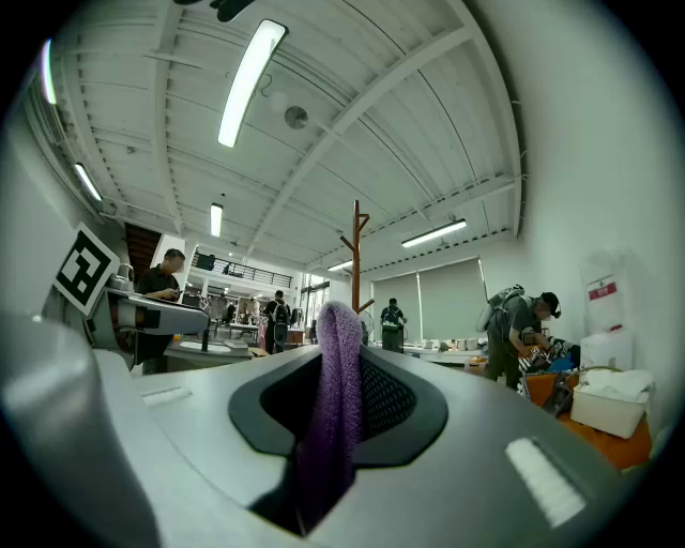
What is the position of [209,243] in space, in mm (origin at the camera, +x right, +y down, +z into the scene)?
(-3382, -624, 3414)

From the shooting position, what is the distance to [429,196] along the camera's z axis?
7.038 ft

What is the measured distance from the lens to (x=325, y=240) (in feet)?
11.939

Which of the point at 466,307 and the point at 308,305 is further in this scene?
the point at 308,305

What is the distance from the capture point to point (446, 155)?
148.4 cm

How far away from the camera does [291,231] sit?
10.856ft

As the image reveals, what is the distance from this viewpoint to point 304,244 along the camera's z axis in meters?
3.867

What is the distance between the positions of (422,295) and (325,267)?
2.892 meters

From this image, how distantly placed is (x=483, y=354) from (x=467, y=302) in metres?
1.223

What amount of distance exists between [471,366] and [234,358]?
3.518m

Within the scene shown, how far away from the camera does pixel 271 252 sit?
4.308m

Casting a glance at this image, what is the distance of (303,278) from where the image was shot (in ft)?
17.959

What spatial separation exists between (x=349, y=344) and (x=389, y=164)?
2154 mm

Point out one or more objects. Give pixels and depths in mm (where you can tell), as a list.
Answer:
- pole [355, 257]: 729 mm
- cloth [336, 407]

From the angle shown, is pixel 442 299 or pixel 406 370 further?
pixel 442 299

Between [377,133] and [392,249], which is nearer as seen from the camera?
[377,133]

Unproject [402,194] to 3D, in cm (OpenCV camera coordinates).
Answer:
(87.5, -107.2, 215.7)

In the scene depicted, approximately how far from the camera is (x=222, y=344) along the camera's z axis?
1277 millimetres
